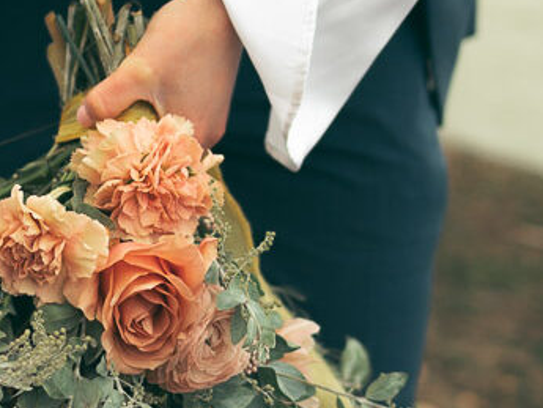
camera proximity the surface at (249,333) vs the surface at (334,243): The surface at (249,333)
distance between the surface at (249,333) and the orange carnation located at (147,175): 9.3 centimetres
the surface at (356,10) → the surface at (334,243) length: 28.4 centimetres
